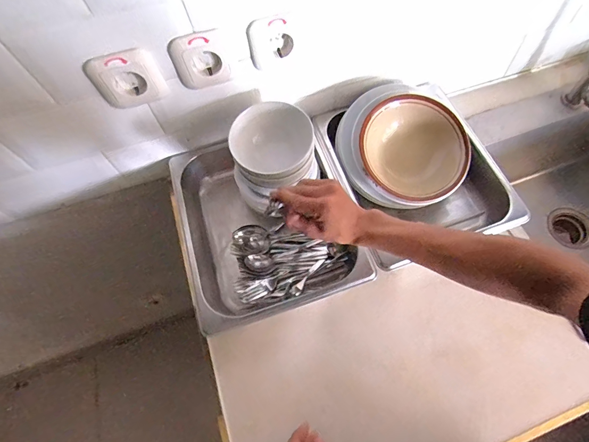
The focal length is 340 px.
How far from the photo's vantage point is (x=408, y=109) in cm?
55.7

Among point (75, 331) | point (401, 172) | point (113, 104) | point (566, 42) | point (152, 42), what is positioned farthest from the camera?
point (75, 331)

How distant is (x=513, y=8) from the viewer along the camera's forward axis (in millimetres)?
637

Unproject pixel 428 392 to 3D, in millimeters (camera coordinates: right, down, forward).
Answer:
(200, 255, 496)

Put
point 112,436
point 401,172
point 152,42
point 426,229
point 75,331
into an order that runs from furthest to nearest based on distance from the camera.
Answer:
point 112,436, point 75,331, point 401,172, point 152,42, point 426,229

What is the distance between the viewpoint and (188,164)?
0.623 meters

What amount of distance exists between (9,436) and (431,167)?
5.881 feet

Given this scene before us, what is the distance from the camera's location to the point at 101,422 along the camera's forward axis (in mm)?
1462

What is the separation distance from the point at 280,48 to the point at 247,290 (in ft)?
1.230

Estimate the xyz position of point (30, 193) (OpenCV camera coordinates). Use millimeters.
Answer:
(-436, -46, 612)

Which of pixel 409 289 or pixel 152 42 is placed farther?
pixel 409 289

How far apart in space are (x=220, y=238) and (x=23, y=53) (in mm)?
346

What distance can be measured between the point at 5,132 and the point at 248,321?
424 millimetres

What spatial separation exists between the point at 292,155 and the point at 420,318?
0.333m

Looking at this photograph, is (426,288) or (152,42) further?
(426,288)

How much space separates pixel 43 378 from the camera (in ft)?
4.903

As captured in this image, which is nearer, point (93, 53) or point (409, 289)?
point (93, 53)

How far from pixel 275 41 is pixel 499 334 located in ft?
1.822

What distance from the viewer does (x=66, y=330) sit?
51.45 inches

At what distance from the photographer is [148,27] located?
44.0 cm

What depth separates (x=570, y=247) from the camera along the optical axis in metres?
0.844

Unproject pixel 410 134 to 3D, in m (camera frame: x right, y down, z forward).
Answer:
(0.196, -0.144, 0.563)

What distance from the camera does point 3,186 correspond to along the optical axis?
1.927ft
